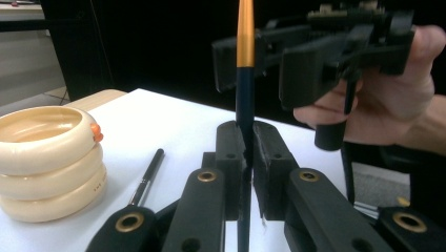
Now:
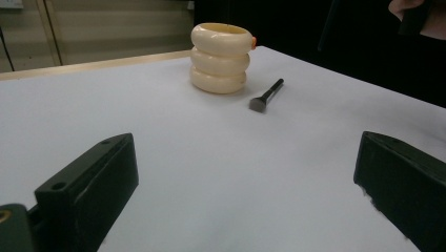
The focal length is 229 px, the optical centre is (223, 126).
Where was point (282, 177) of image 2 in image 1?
out of view
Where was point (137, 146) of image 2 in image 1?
out of view
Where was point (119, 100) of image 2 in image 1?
out of view
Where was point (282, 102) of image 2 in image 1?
[163, 194]
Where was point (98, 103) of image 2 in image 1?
out of view
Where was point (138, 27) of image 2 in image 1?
out of view
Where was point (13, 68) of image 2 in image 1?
out of view
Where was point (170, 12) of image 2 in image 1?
[21, 41]
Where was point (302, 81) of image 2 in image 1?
[188, 139]
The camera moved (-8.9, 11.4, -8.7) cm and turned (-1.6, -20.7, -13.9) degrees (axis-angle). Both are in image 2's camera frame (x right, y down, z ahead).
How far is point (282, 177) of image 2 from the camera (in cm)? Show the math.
Match in image 1: out of view, so can't triangulate
Depth by eye ≈ 24.1 cm
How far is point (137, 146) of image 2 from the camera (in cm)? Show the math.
Match in image 1: out of view, so can't triangulate
Depth by eye ≈ 25.2 cm
